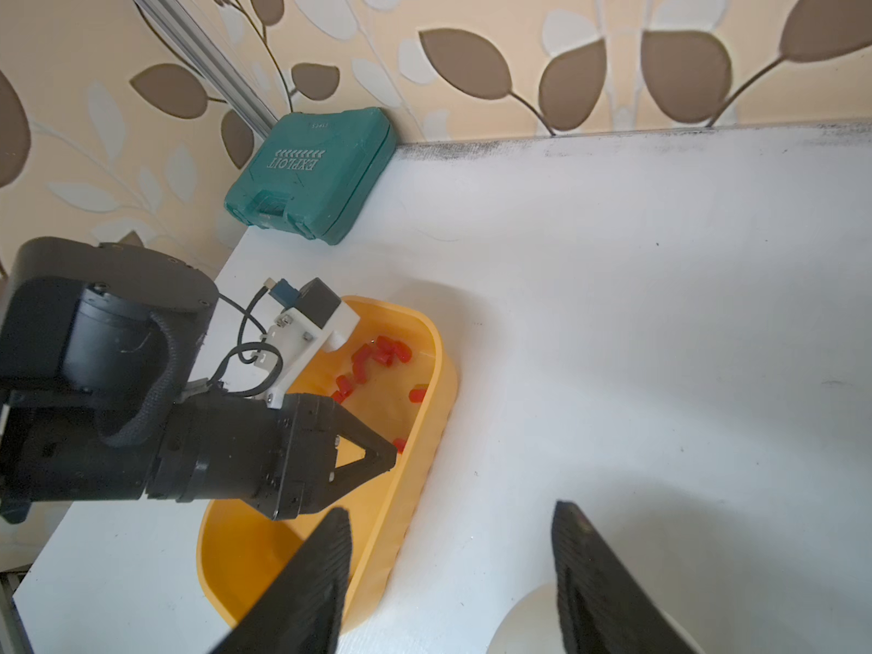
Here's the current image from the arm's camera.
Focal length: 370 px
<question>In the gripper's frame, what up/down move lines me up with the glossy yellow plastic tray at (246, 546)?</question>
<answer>Down by 21.8 centimetres</answer>
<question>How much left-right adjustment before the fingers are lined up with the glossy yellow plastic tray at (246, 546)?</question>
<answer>Left by 17.6 centimetres</answer>
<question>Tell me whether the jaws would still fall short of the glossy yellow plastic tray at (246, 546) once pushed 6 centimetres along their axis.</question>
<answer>Yes</answer>
